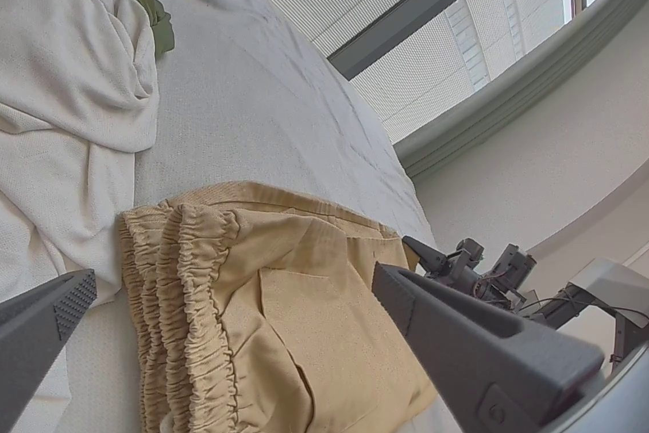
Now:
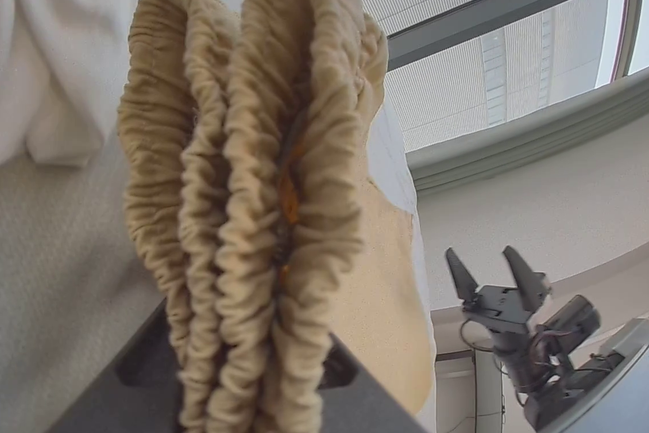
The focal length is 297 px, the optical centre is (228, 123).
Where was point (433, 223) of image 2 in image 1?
[446, 193]
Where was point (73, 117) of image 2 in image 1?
[109, 268]
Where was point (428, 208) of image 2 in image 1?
[438, 180]
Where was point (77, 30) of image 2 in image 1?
[98, 230]
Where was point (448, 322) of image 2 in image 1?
hidden
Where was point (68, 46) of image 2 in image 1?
[97, 242]
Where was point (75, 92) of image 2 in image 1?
[107, 259]
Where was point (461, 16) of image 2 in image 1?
out of view
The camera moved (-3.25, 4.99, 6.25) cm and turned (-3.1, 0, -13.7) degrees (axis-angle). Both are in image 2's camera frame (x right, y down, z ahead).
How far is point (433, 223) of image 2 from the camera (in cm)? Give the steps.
In image 1: (446, 193)
Lens distortion: too large to triangulate
Depth by eye ≈ 165.1 cm
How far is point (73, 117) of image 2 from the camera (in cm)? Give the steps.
In image 1: (109, 268)
Lens distortion: too large to triangulate
Depth by eye ≈ 7.2 cm
